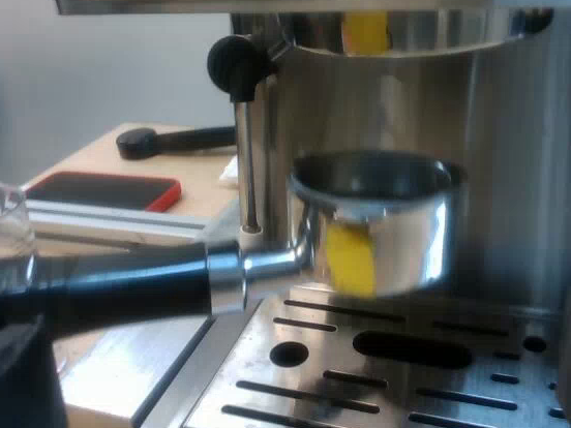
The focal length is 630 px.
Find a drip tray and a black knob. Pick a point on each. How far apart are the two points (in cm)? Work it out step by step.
Drip tray: at (397, 392), depth ≈ 27.7 cm
Black knob: at (235, 63), depth ≈ 29.8 cm
Gap across the image ≈ 16.7 cm
Depth gap = 29.8 - 27.7 = 2.1 cm
Straight-line distance = √(gap across the image² + depth gap²) = √(16.7² + 2.1²) = 16.8 cm
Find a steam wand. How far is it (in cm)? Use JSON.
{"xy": [243, 154], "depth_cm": 32.1}
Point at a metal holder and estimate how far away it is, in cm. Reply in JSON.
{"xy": [377, 226], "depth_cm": 20.6}
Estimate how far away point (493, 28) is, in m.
0.193
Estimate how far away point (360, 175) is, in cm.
27.4
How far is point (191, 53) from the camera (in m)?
0.820
